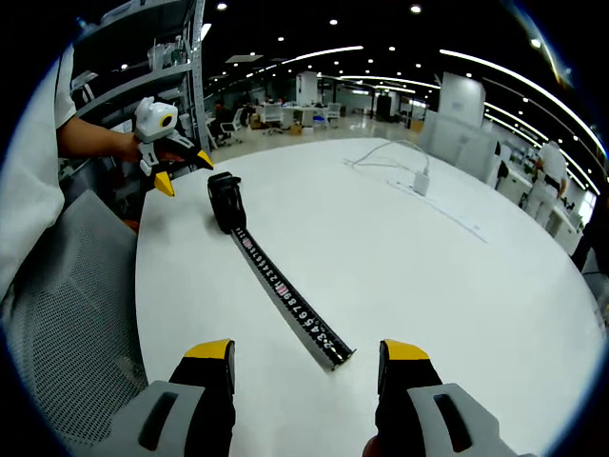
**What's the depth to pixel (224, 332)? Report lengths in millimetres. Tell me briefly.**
Relative to the camera, pixel (224, 332) sits at a depth of 183 millimetres.

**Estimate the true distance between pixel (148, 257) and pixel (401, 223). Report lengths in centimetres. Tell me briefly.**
The straight-line distance between pixel (148, 257) and pixel (401, 223) is 43.9 centimetres.

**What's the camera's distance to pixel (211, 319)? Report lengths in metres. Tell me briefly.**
Pixel (211, 319) appears at a camera distance of 0.193 metres.

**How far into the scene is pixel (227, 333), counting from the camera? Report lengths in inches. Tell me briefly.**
The distance between the lens and pixel (227, 333) is 7.2 inches.

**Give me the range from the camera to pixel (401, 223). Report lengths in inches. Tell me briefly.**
Looking through the camera, pixel (401, 223) is about 12.9 inches away.

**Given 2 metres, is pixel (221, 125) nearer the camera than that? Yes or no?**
No.

